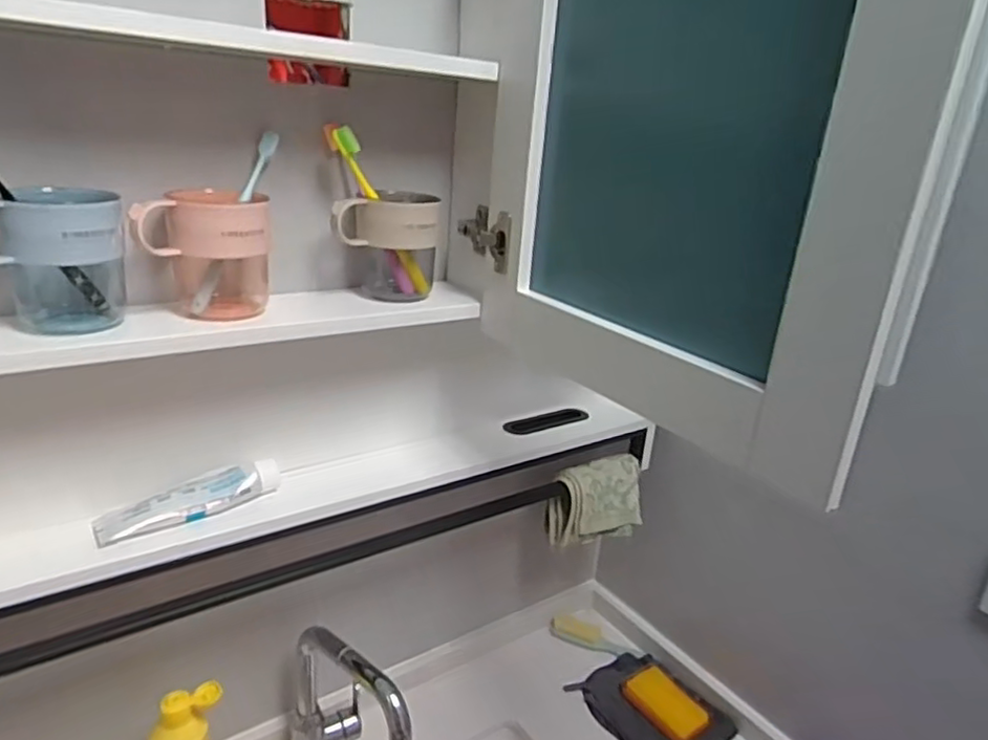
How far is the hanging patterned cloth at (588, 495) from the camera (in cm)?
93.9
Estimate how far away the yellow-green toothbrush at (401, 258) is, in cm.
67.3
